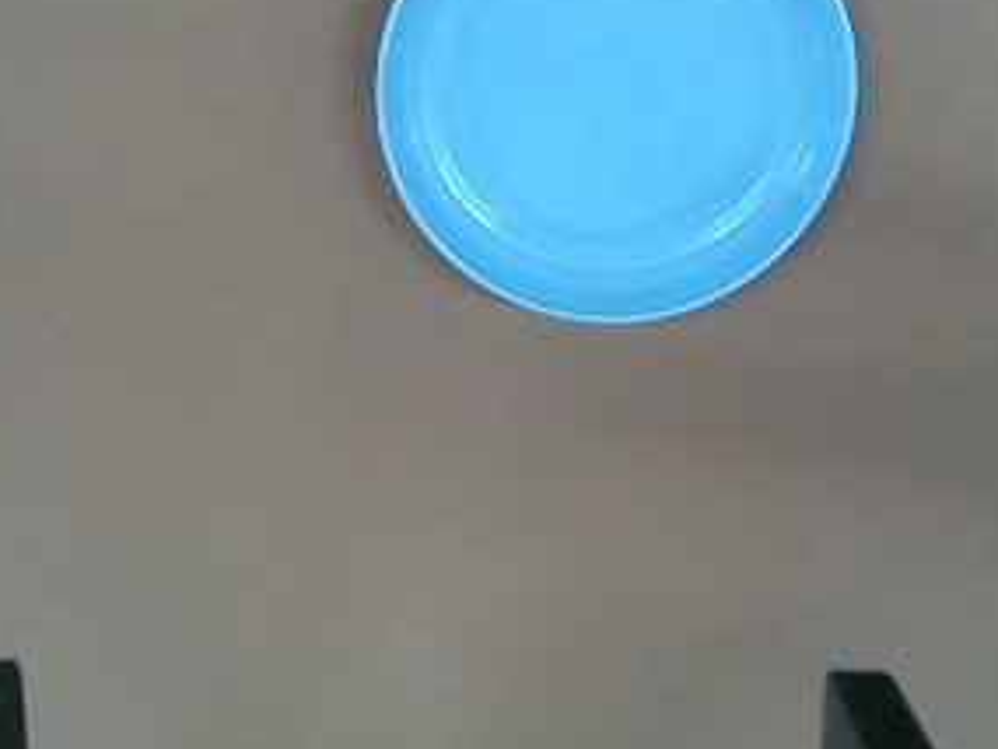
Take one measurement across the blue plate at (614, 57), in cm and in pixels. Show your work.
True span ≈ 19.7 cm
Edge pixels: (379, 85), (856, 85)
Apparent span = 856 - 379 = 477 px
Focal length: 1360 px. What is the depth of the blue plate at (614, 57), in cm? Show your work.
Depth = focal length · true span / apparent span = 1360 · 19.7 / 477 = 56.2 cm
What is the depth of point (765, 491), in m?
0.63
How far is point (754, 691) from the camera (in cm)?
66.4
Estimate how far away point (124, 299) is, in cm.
60.3
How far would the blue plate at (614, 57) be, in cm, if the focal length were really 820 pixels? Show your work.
Depth = focal length · true span / apparent span = 820 · 19.7 / 477 = 33.9 cm
